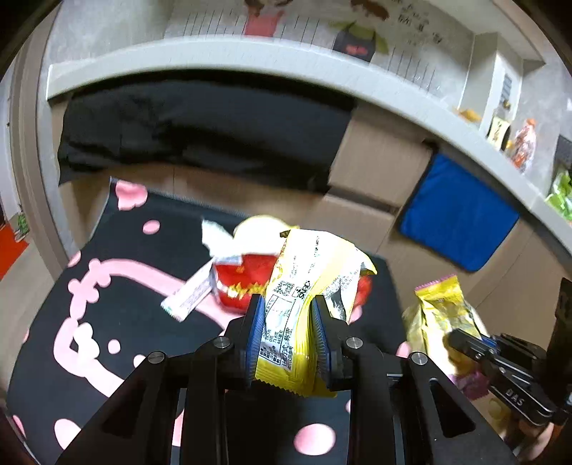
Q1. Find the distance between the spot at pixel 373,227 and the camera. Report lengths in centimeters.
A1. 40.9 centimeters

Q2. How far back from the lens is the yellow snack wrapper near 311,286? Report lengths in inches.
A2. 4.9 inches

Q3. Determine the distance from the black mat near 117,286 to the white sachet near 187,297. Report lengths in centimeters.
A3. 11.7 centimeters

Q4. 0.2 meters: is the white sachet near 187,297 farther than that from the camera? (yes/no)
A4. yes

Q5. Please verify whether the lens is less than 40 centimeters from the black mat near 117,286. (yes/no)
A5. yes

